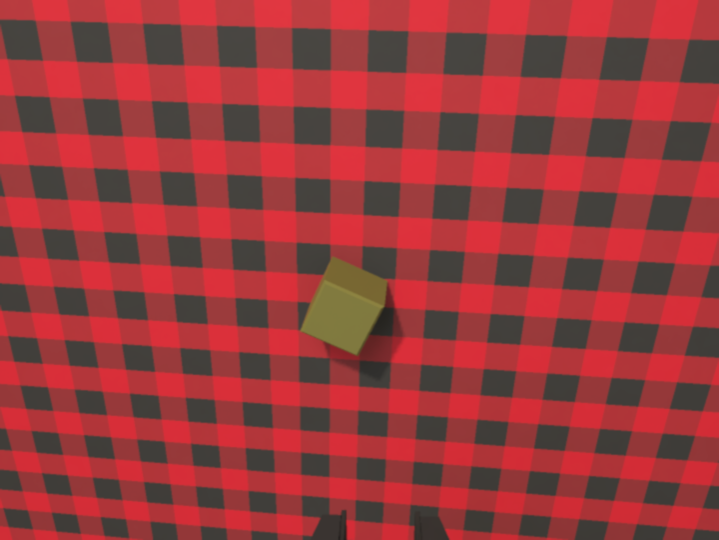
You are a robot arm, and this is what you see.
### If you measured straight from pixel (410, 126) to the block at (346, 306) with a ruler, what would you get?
6.4 centimeters

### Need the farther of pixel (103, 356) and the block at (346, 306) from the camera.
pixel (103, 356)

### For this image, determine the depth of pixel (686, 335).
22.4 centimeters

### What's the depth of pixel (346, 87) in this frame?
19.9 centimeters

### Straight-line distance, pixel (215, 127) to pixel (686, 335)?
18.5 centimeters

